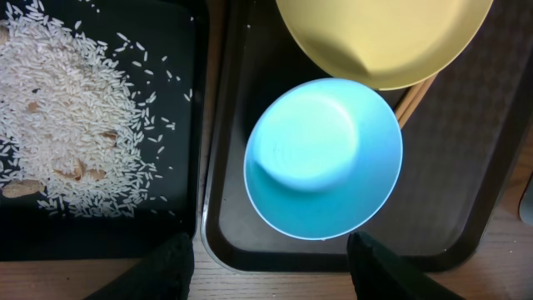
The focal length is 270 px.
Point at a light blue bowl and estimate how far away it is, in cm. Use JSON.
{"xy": [325, 148], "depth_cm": 23.8}
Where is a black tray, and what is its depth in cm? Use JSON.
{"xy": [463, 132], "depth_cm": 26.7}
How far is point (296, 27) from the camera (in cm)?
20.4
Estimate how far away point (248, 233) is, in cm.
24.9
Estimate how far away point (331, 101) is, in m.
0.22
